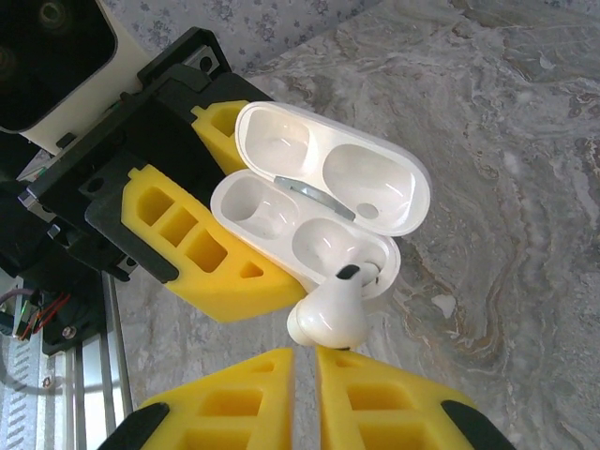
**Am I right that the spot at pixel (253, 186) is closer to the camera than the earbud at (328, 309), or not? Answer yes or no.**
No

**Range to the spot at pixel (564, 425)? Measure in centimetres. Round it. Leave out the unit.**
25

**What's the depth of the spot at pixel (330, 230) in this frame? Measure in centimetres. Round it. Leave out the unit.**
11

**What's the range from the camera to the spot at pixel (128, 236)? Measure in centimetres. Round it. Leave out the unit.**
12

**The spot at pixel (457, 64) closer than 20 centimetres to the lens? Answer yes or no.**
No

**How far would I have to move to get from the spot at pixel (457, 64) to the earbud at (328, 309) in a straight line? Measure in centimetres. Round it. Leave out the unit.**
53

